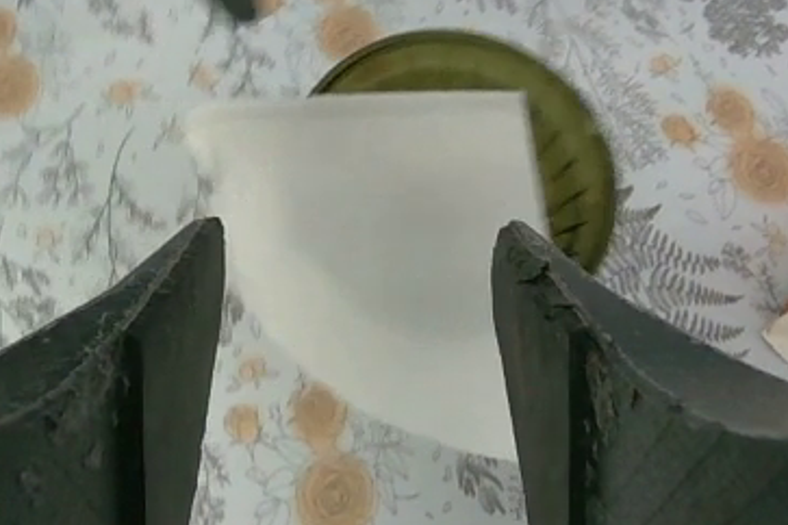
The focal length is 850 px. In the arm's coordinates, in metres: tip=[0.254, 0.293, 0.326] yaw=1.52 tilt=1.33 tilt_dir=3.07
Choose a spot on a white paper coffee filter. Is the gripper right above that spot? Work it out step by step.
White paper coffee filter: pixel (363, 205)
Going straight down, the gripper lands at: (323, 359)
Gap right in the picture ≈ 0.012 m
Gap up in the picture ≈ 0.046 m
Picture right, in the arm's axes = (cos(yaw), sin(yaw)) = (cos(1.52), sin(1.52)) = (0.051, 0.999)
Picture up, in the arm's axes = (-sin(yaw), cos(yaw)) = (-0.999, 0.051)
Move = gap right × picture right + gap up × picture up = 0.012 × (0.051, 0.999) + 0.046 × (-0.999, 0.051) = (-0.045, 0.014) m
Target = tip + move = (0.254, 0.293) + (-0.045, 0.014) = (0.209, 0.307) m
Distance to move = √((-0.045)² + 0.014²) = 0.047 m
Lined up (within 0.02 m)? 0.047 ≥ 0.02, so no
